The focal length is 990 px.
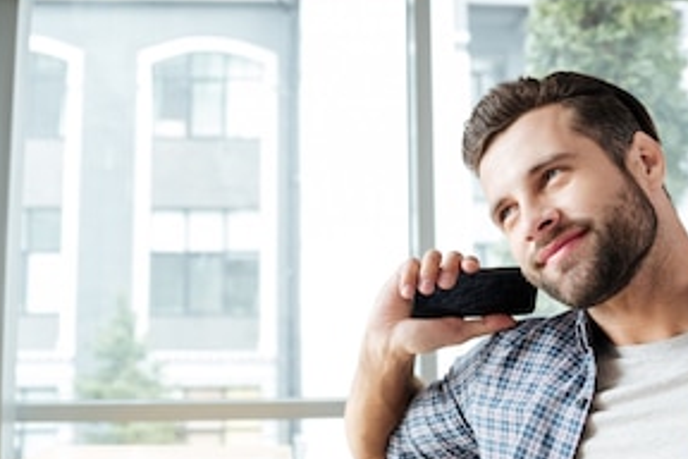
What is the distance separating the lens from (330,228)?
11.5 ft

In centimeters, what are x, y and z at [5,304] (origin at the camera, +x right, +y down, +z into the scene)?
(-106, 24, 318)

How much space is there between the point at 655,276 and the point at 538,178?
0.23m

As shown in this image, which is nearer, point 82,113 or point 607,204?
point 607,204

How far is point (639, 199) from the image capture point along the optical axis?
58.3 inches

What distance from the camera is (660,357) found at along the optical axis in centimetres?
146

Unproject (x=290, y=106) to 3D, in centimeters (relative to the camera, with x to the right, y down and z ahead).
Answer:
(-19, -44, 355)

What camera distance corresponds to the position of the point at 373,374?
1.68m

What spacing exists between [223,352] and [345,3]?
131cm

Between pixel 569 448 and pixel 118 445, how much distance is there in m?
1.96

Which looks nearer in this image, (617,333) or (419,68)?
(617,333)

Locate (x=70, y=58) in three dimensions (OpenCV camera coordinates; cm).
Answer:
(-96, -60, 352)

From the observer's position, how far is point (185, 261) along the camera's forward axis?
11.4 feet

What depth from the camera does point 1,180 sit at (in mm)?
3186

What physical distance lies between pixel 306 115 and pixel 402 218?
500mm

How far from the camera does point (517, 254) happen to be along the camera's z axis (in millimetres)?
1528

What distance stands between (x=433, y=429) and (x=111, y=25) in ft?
7.75

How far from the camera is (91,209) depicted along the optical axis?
11.4 feet

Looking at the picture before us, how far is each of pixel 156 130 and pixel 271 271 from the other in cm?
64

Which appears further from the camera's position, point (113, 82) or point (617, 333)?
point (113, 82)

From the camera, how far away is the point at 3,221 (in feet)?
10.4
